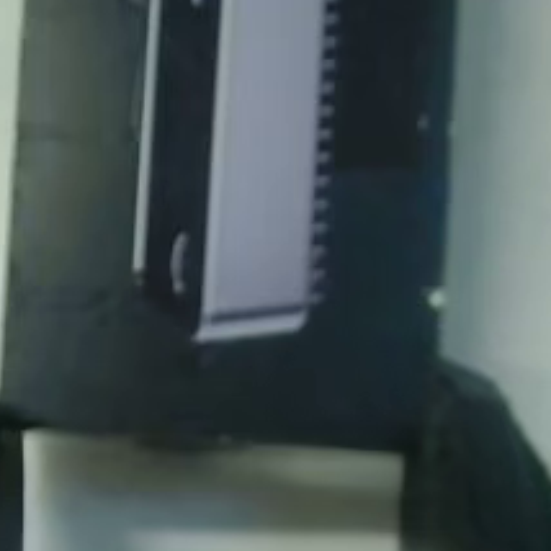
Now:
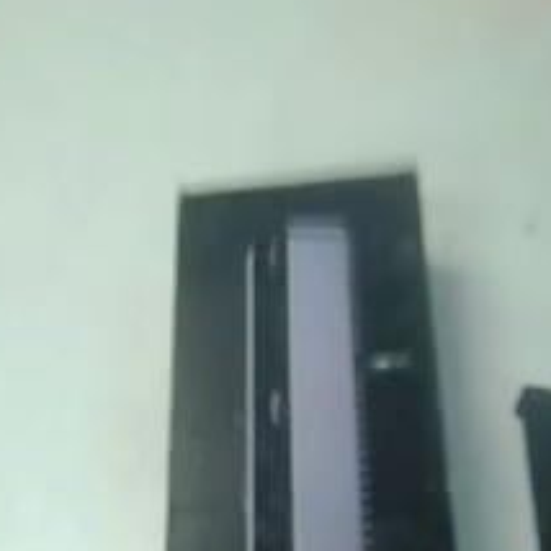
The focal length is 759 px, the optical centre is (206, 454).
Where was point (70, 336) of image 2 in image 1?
out of view
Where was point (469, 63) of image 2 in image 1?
out of view
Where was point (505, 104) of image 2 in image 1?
out of view
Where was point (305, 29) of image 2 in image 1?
out of view
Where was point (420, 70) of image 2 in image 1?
out of view
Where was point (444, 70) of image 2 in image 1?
out of view
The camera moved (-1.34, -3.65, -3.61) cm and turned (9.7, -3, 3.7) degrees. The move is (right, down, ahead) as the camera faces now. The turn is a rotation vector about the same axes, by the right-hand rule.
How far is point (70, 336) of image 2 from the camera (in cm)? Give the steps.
Same point in image 1: out of view, so can't triangulate
Depth ≈ 20.6 cm
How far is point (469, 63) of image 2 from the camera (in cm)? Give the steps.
Same point in image 1: out of view, so can't triangulate
Depth ≈ 21.5 cm
